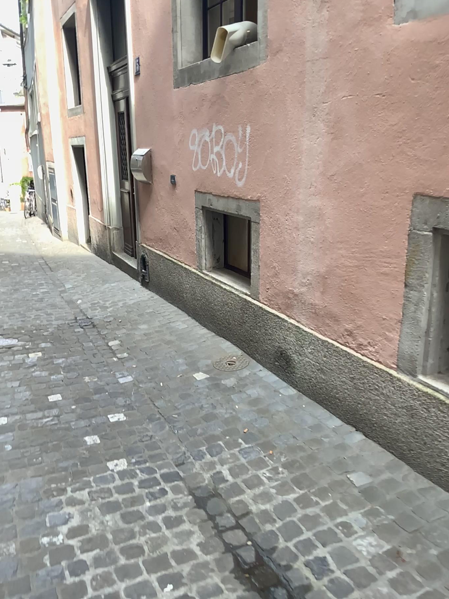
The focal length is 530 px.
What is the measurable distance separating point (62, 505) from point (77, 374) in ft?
4.78

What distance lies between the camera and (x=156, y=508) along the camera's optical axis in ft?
7.28

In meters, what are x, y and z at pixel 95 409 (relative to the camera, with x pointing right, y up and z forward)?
(-0.76, -0.64, 3.08)

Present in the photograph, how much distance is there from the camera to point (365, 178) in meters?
2.42

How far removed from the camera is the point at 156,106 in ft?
15.7

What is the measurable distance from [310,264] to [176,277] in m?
2.07

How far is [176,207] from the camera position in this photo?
4.59 metres

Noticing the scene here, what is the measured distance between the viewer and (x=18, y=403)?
3143 mm

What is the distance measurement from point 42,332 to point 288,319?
2325mm

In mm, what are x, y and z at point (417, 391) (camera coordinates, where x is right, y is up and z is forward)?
(835, -399, 2297)

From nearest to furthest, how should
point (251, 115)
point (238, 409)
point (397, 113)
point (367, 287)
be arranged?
point (397, 113) < point (367, 287) < point (238, 409) < point (251, 115)

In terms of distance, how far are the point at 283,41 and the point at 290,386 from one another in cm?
196

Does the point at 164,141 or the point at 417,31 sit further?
the point at 164,141

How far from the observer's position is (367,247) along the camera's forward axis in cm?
247

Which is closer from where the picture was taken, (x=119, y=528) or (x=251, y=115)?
(x=119, y=528)

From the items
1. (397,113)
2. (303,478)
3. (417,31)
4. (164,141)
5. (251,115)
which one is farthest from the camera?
(164,141)

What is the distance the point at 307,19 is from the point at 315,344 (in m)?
1.70

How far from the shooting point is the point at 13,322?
4.74 metres

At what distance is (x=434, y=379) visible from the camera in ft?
7.31

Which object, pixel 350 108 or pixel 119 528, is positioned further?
pixel 350 108

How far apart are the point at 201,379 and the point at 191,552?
4.94 ft

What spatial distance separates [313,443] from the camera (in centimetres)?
260

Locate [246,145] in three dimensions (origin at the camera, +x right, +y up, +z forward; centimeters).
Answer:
(14, 100, 340)
